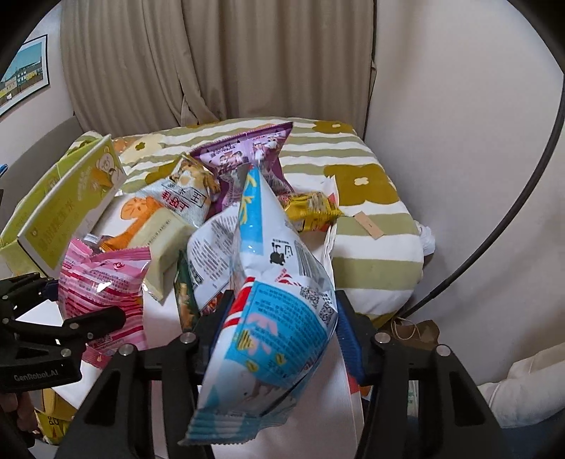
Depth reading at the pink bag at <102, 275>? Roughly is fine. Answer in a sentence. The depth is 101 millimeters.
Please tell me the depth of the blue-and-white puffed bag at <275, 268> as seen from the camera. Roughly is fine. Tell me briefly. Looks like 92 millimeters.
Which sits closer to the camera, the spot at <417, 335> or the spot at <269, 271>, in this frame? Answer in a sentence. Pretty sure it's the spot at <269, 271>.
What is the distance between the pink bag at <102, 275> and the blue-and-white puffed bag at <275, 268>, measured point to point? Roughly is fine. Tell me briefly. Close to 112 millimeters.
